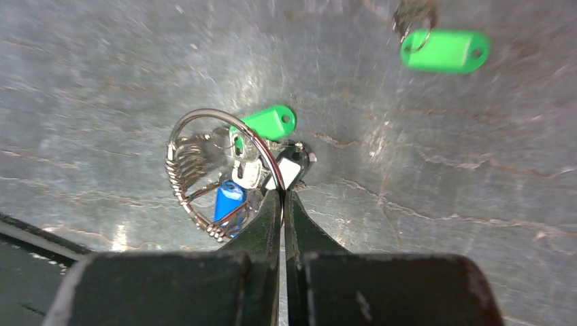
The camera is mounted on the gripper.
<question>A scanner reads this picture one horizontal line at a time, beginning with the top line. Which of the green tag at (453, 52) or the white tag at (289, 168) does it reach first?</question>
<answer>the green tag</answer>
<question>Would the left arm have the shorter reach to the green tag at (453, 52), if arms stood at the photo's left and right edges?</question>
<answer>no</answer>
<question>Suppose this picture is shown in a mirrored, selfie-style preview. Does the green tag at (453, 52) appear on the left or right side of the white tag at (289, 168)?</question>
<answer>left</answer>
